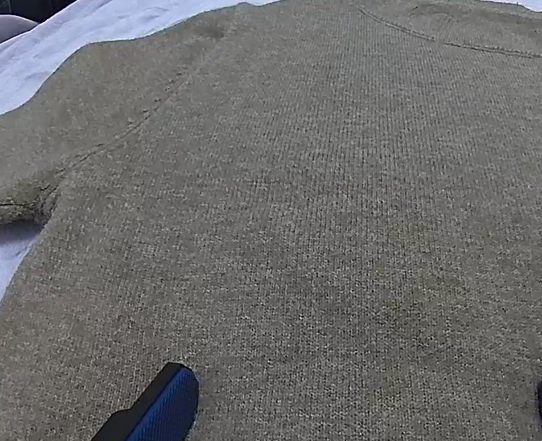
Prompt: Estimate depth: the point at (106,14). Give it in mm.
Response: Around 375 millimeters

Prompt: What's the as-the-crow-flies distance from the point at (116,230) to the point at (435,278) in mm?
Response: Around 107 millimeters

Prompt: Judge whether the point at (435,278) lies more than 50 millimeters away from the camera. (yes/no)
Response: Yes

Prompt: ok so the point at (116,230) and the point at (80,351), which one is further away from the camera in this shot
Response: The point at (116,230)

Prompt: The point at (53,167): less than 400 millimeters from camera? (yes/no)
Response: Yes

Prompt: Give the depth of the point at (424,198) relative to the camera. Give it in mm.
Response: Around 124 millimeters

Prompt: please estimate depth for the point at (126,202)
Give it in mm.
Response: Around 147 millimeters

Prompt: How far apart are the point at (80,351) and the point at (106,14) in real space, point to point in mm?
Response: Around 390 millimeters

